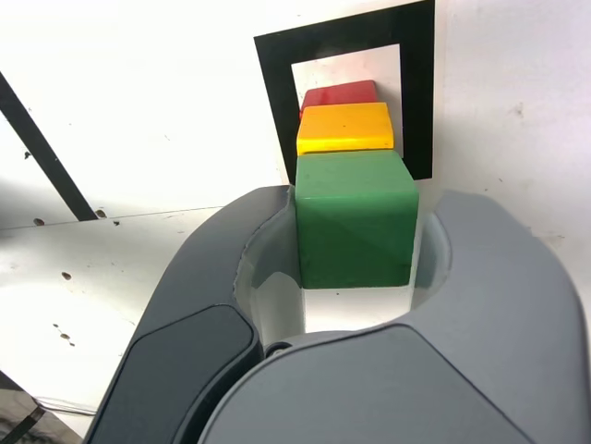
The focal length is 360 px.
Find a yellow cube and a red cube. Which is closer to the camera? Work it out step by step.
Yellow cube: at (343, 128), depth ≈ 15.1 cm
Red cube: at (341, 92), depth ≈ 20.3 cm
Compare the depths: 15.1 < 20.3
Closer to the camera: yellow cube
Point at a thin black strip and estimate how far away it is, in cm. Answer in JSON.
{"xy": [37, 149], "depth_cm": 26.8}
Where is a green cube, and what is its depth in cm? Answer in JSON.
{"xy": [355, 217], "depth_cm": 11.3}
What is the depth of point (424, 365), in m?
0.056
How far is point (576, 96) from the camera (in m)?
0.202
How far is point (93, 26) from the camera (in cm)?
21.0
